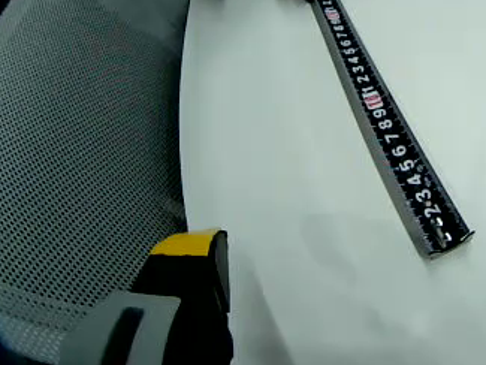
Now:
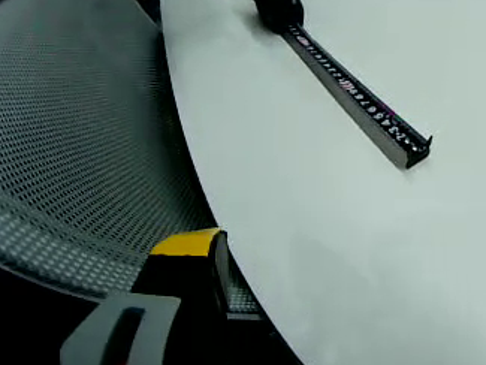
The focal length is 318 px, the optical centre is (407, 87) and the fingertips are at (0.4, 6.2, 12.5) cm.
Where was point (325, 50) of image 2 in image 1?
[353, 25]
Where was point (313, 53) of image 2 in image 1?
[337, 30]
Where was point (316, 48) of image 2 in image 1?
[344, 23]
